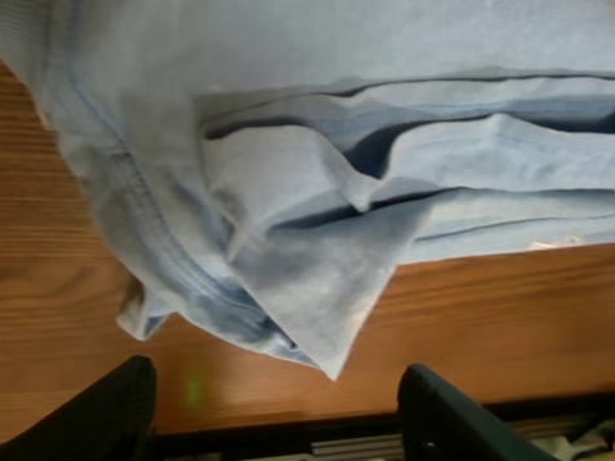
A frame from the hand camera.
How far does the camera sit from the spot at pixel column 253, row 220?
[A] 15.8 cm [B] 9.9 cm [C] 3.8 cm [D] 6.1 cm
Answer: A
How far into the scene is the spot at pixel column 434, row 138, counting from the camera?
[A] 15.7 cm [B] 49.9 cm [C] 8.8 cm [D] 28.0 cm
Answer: A
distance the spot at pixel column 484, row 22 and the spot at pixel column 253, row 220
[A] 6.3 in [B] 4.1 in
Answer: B
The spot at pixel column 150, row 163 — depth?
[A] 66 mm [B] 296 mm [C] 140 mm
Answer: C
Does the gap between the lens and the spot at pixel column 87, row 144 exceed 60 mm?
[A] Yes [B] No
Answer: A
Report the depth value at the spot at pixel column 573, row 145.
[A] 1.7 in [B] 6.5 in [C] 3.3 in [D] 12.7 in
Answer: B
